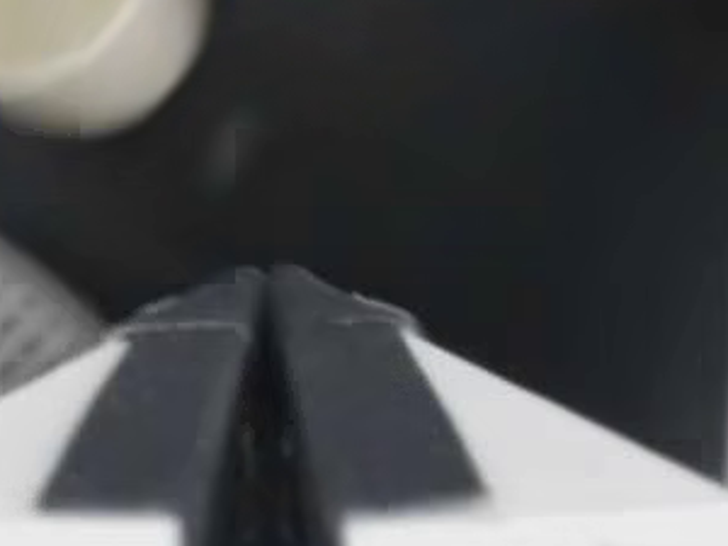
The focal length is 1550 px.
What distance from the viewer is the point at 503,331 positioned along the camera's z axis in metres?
0.419

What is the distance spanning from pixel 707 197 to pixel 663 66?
3.8 centimetres

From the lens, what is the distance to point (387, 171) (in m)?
0.436

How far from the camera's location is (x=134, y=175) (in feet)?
1.432

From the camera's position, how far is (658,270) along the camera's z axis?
1.387 ft

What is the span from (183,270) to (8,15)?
8.4 centimetres

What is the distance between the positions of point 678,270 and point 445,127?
0.075 metres

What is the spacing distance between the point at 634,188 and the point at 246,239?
0.351 feet

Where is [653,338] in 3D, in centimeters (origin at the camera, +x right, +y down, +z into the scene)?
(7.8, 1.8, 42.1)

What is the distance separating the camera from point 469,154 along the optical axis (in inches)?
17.05

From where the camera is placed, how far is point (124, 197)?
435 mm

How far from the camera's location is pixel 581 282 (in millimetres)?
426

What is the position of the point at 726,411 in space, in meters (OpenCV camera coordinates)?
(0.093, 0.036, 0.406)

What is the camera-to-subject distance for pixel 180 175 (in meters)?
0.437

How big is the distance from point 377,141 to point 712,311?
10.2 cm

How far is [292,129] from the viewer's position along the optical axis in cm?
43.9

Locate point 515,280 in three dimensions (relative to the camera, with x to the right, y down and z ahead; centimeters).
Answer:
(4.1, 0.2, 42.8)

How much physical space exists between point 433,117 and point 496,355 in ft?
0.231
